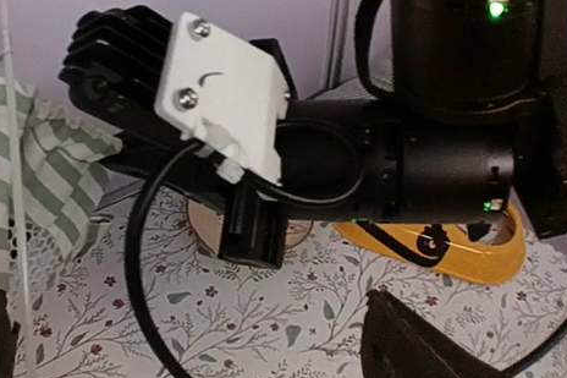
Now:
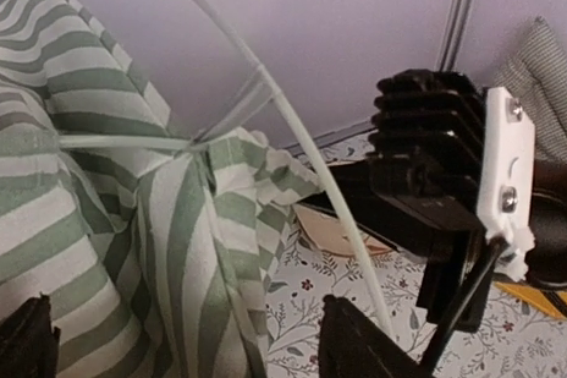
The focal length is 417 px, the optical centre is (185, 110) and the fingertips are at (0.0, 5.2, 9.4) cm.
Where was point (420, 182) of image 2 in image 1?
[101, 91]
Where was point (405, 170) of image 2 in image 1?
[82, 81]
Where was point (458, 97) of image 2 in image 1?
[123, 19]
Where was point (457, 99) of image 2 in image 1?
[117, 19]
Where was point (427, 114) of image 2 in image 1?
[91, 33]
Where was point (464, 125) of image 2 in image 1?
[128, 39]
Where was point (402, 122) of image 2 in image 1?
[80, 44]
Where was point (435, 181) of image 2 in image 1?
[115, 89]
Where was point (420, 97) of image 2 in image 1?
[93, 22]
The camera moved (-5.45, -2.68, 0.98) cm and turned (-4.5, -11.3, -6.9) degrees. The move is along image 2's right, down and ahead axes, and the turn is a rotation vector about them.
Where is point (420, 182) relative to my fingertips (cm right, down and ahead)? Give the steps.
In image 1: (101, 91)
Lens distortion: too large to triangulate
Depth ≈ 8.6 cm
Right of the camera ≈ 5.5 cm
Down from the camera ≈ 1.7 cm
Offset = (right, down, depth) − fingertips = (5.5, 1.7, 8.6) − (0.0, 5.2, 9.4) = (5.5, -3.5, -0.8) cm
Between the fingers? no
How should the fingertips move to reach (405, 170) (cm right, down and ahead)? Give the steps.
In image 1: (82, 81)
Lens distortion: too large to triangulate
Depth ≈ 8.7 cm
Right of the camera ≈ 5.1 cm
Down from the camera ≈ 1.4 cm
Offset = (right, down, depth) − fingertips = (5.1, 1.4, 8.7) − (0.0, 5.2, 9.4) = (5.1, -3.8, -0.7) cm
Between the fingers? no
